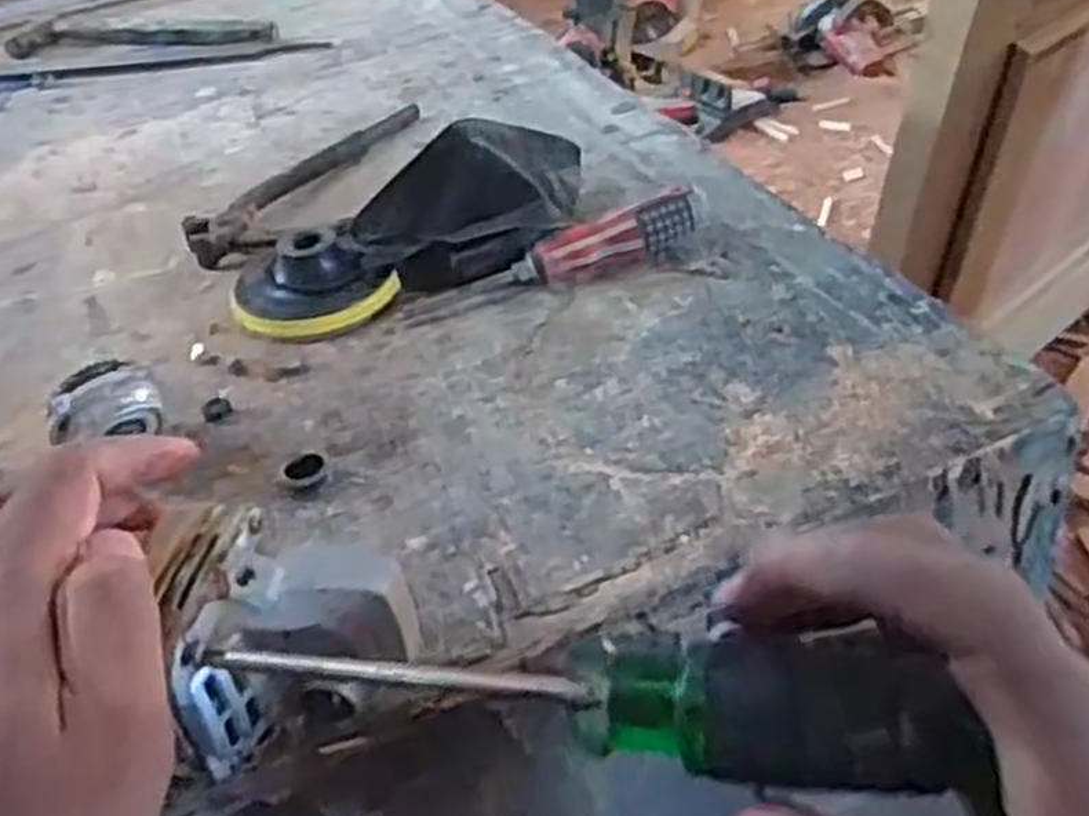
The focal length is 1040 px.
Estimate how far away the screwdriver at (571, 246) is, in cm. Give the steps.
Edges: (469, 288), (702, 204)
True size across the view ≈ 13.3 cm
Apparent size = √((702 − 469)² + (288 − 204)²) = 248 px
Depth = focal length × true size / apparent size = 1040 × 13.3 / 248 = 55.8 cm
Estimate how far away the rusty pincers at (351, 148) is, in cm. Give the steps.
Edges: (185, 238), (419, 117)
True size across the view ≈ 17.3 cm
Apparent size = √((419 − 185)² + (238 − 117)²) = 263 px
Depth = focal length × true size / apparent size = 1040 × 17.3 / 263 = 68.4 cm
